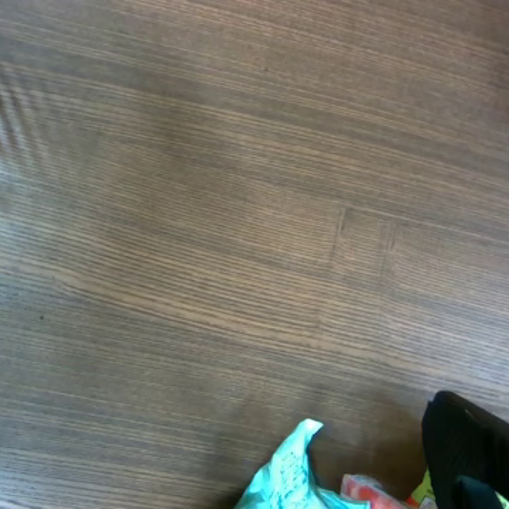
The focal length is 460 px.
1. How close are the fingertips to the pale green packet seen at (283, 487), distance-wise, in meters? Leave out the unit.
0.187
